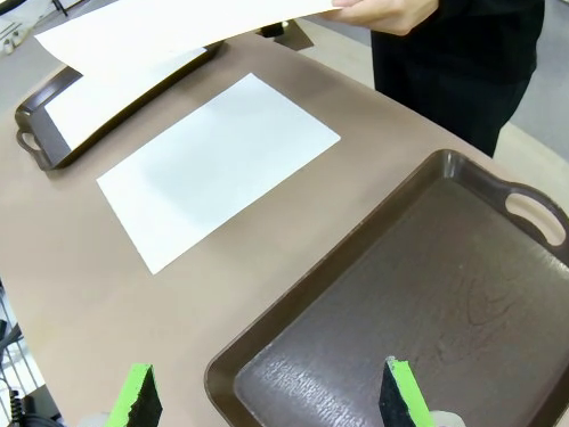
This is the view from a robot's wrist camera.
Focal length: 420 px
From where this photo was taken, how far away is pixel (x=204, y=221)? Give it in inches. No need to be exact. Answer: Looks like 20 inches.
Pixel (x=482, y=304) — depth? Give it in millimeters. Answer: Estimated at 375 millimeters.
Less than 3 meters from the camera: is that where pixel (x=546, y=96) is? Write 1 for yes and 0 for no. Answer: 1
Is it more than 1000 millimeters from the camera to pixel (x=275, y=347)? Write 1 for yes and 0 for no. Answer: 0
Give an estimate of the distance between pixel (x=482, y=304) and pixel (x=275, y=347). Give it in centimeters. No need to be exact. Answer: Looks like 22 centimeters.
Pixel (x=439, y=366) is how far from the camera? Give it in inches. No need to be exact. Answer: Looks like 14 inches.
